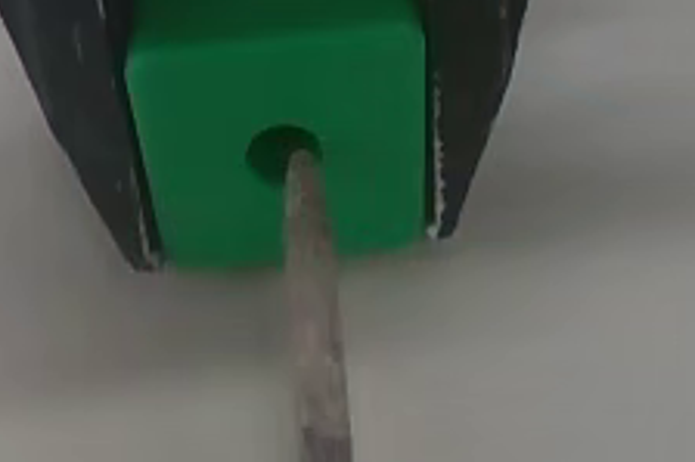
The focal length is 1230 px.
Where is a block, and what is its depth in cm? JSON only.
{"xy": [277, 41], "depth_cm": 11.3}
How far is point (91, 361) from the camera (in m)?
0.131
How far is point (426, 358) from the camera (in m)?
0.124
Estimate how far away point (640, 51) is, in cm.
14.6
